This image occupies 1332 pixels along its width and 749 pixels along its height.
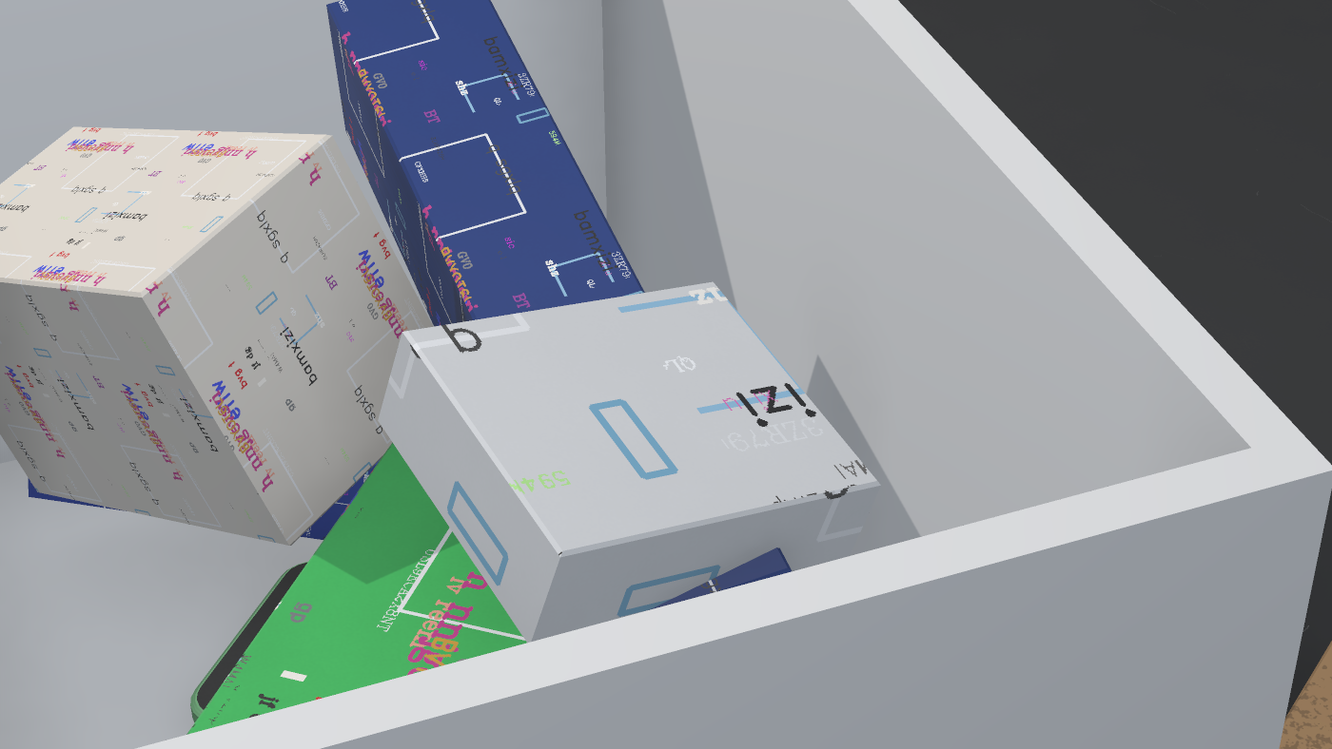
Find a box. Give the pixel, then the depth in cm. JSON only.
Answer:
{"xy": [197, 325], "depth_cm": 57.9}

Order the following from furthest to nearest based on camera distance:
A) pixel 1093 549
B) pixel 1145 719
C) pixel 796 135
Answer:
pixel 796 135 > pixel 1145 719 > pixel 1093 549

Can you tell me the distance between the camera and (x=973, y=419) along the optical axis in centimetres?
59.9

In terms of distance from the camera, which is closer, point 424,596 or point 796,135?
point 424,596

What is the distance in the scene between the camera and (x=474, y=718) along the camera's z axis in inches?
16.86

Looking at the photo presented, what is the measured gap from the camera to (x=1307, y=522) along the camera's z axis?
48.0 centimetres

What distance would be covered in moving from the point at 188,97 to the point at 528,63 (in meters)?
0.107

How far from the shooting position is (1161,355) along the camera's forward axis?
0.505 metres

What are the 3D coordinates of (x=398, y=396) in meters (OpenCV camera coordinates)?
(-0.058, 0.005, 0.557)

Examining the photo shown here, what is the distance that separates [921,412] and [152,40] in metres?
0.267

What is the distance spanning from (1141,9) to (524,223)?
506 mm

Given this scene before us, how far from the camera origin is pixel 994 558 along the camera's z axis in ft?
1.493

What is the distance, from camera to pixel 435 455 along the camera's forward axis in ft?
1.794

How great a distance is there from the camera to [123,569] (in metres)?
0.777

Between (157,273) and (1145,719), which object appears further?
(157,273)

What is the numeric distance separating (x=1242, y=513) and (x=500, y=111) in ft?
0.786

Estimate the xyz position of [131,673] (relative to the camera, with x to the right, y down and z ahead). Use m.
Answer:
(-0.155, 0.087, 0.741)

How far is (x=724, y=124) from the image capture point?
0.718m
